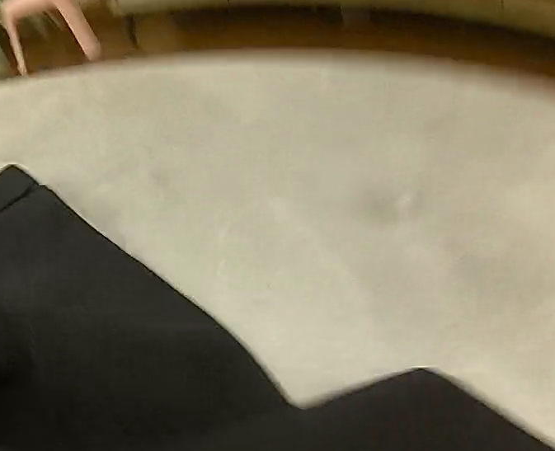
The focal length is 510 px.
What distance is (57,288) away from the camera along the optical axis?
0.245m

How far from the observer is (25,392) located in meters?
0.206

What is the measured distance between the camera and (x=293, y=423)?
18.8 centimetres

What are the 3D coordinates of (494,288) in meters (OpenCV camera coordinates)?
(0.110, 0.026, 0.240)

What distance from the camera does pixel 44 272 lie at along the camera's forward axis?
25.4cm

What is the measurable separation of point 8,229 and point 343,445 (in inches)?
9.10

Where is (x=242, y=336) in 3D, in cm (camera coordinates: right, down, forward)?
(-1.6, 5.3, 23.7)

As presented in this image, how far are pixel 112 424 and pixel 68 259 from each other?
0.104 m

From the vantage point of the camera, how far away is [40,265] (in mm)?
258

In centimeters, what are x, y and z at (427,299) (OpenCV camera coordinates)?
(7.4, 3.3, 23.9)

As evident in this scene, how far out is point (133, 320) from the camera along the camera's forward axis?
232mm

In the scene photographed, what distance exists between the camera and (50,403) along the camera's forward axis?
203mm

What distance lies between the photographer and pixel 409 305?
23.8 cm

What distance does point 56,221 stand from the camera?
284mm
